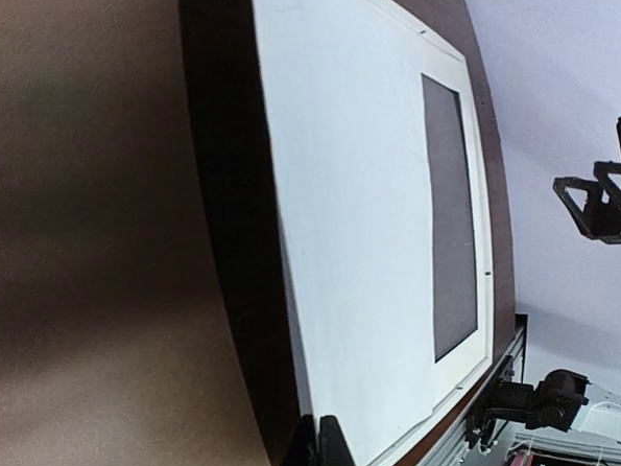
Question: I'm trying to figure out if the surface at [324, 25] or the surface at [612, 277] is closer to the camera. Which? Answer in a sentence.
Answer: I'd say the surface at [324, 25].

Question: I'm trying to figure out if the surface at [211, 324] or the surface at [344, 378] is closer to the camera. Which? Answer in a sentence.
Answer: I'd say the surface at [211, 324].

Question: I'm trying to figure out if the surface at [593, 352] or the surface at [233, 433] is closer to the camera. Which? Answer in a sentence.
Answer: I'd say the surface at [233, 433].

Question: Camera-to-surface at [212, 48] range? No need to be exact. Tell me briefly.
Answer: Looks like 18 cm.

